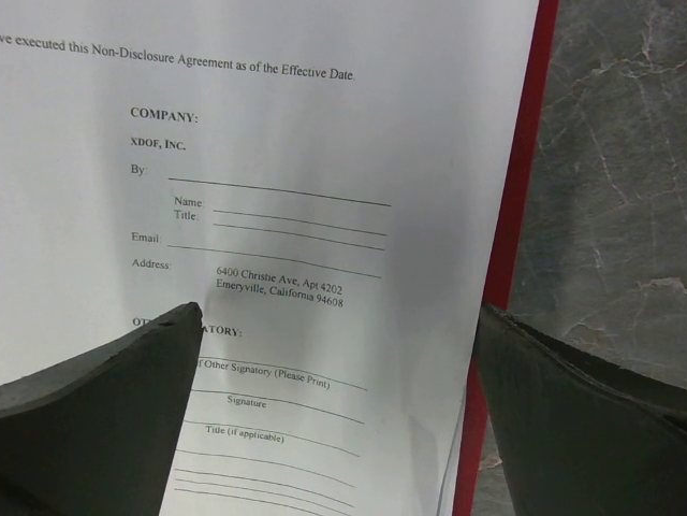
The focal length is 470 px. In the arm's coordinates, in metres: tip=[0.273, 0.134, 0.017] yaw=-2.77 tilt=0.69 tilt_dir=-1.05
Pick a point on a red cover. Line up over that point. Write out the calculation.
Red cover: pixel (499, 276)
Spot straight below the gripper: (337, 306)
Offset right in the image ≈ 0.052 m
Offset up in the image ≈ 0.012 m
Image right, in the arm's axes = (cos(yaw), sin(yaw)) = (cos(-2.77), sin(-2.77)) = (-0.932, -0.363)
Image up, in the arm's axes = (-sin(yaw), cos(yaw)) = (0.363, -0.932)
Move = offset right × image right + offset up × image up = 0.052 × (-0.932, -0.363) + 0.012 × (0.363, -0.932) = (-0.044, -0.030) m
Target = tip + move = (0.273, 0.134) + (-0.044, -0.030) = (0.229, 0.104) m
Distance to move = √((-0.044)² + (-0.030)²) = 0.053 m
Already lined up (within 0.02 m)? 0.053 ≥ 0.02, so no
